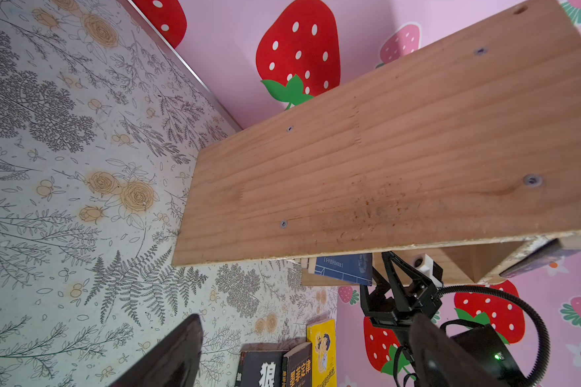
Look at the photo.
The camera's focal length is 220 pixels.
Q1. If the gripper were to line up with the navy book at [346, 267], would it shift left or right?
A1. Right

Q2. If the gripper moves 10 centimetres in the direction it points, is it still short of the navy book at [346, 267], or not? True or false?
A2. True

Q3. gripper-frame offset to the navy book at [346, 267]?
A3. 5.3 centimetres to the right, then 13.6 centimetres down, then 17.3 centimetres forward

